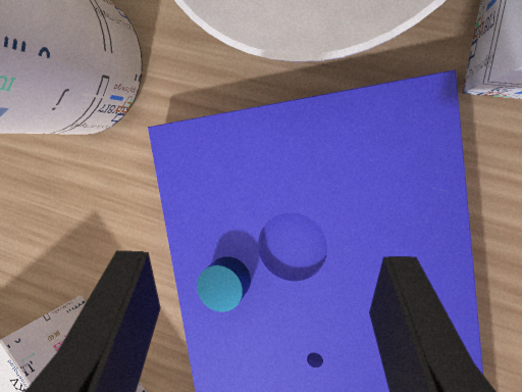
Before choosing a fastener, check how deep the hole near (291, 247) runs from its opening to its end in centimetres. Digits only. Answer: 0.5
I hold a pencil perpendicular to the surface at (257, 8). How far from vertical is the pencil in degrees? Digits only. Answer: 36
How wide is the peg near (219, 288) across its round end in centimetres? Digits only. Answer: 2.2
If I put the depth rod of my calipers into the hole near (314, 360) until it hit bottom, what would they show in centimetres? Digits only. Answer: 0.5
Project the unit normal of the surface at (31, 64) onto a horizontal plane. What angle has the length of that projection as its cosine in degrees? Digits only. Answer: 0
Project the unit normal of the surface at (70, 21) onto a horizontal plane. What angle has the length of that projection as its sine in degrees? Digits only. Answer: 90
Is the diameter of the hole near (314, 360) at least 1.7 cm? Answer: Nope
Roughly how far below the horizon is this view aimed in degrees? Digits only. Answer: 73
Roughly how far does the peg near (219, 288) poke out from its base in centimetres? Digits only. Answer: 1.4
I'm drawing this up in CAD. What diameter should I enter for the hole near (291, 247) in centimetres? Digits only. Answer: 3.3
